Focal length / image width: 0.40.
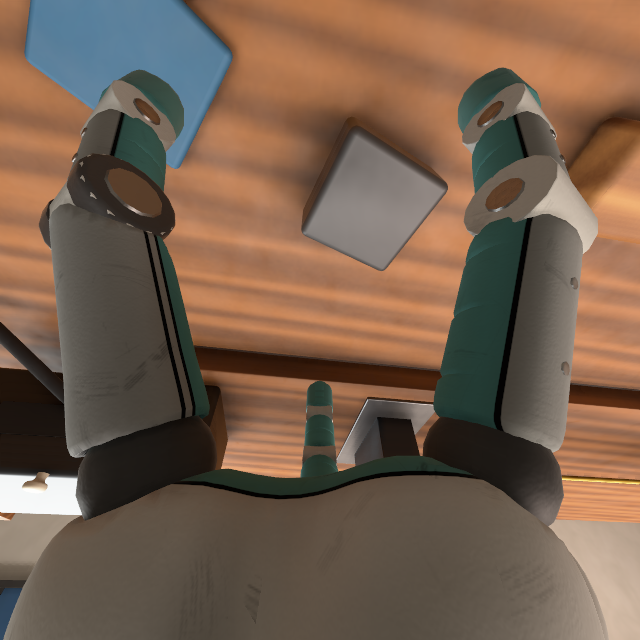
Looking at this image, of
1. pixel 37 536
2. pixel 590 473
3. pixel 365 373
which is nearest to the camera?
pixel 365 373

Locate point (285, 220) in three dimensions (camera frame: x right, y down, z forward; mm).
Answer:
(-35, -101, 283)

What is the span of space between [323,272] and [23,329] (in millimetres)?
425

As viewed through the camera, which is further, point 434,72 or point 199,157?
point 199,157

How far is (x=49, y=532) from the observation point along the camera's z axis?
2916mm

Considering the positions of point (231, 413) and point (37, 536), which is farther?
point (37, 536)

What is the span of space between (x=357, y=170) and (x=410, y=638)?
9.02 inches

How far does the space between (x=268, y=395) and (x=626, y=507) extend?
4.756 ft

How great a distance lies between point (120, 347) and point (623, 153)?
32.7cm

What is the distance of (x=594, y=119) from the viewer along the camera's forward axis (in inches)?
8.92

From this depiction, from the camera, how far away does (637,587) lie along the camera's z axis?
11.100ft

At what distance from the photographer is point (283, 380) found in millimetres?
404

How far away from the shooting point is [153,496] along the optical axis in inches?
1.39

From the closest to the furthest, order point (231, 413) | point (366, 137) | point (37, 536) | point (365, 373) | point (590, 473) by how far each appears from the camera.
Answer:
1. point (366, 137)
2. point (365, 373)
3. point (231, 413)
4. point (590, 473)
5. point (37, 536)

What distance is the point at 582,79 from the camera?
21.0 cm

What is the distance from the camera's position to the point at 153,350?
0.145 feet

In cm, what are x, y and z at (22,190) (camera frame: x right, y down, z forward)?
(-27.9, -12.1, 26.3)

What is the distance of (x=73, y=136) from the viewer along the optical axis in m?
0.23

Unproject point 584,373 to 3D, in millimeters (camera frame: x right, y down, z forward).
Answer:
(436, 88, 462)

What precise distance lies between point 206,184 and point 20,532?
4.59 m

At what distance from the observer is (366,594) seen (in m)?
0.03

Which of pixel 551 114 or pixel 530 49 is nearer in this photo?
pixel 530 49

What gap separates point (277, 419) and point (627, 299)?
1.702ft
